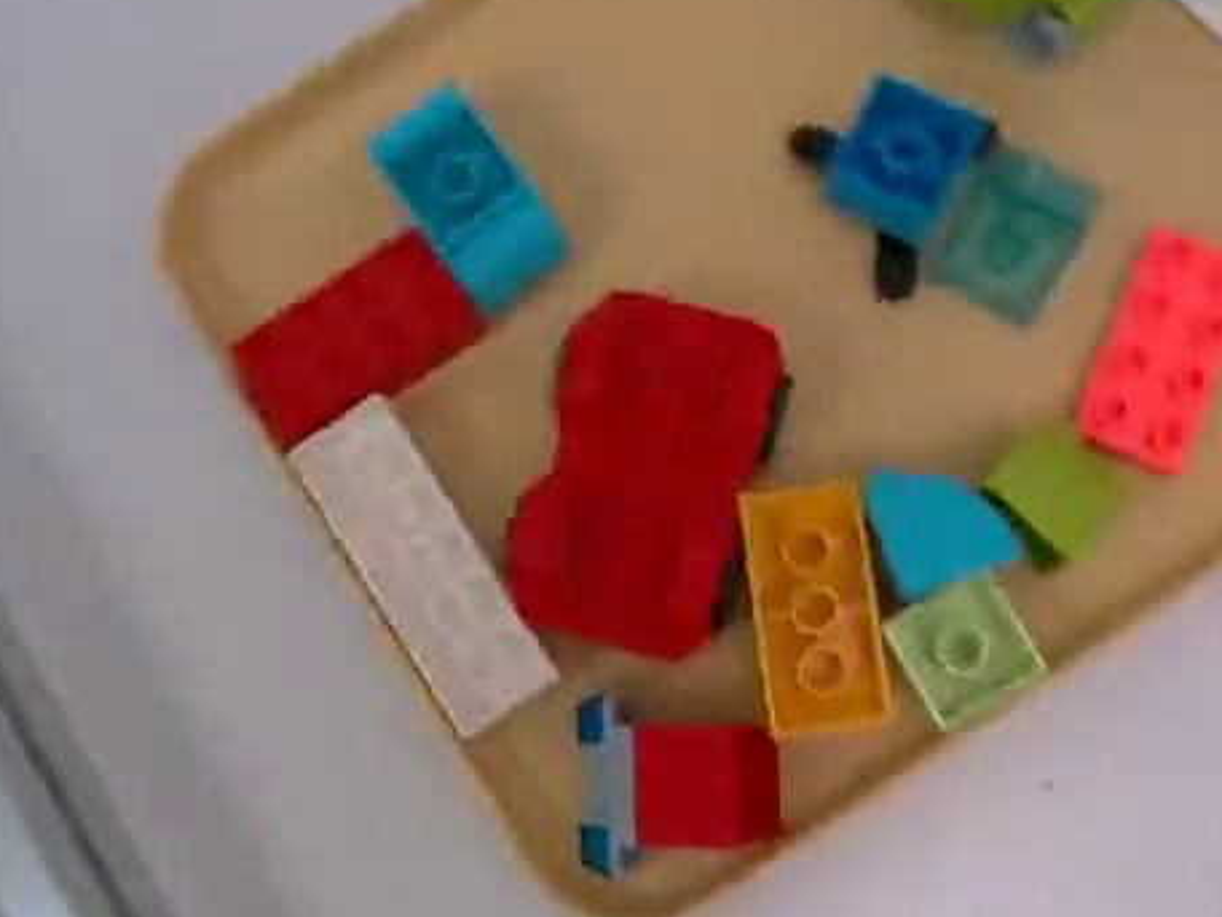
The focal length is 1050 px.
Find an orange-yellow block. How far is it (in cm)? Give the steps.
Location: (818, 609)
Endpoints: (795, 490), (833, 733)
Span in the image = √((833 - 795)² + (733 - 490)²) = 246 px
Actual span ≈ 6.5 cm
Depth = focal length × actual span / span in the image = 1050 × 6.5 / 246 = 27.7 cm
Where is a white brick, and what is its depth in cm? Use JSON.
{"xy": [422, 567], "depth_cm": 29.3}
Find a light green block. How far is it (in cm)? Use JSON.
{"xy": [966, 650], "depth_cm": 27.5}
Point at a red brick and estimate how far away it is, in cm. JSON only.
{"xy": [1167, 349], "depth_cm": 28.9}
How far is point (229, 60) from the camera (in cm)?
32.7
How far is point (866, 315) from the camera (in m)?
0.306
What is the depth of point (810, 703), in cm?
27.6
